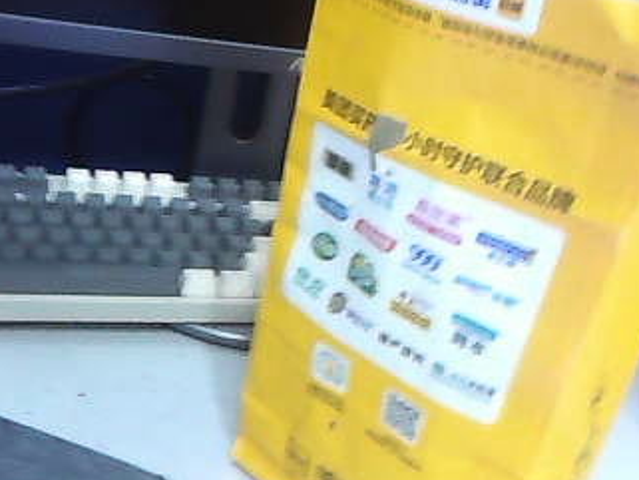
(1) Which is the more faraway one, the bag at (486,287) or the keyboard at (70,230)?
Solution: keyboard
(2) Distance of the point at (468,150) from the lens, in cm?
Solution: 32.6
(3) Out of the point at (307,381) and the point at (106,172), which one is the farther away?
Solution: point at (106,172)
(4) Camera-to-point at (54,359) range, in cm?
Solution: 52.2
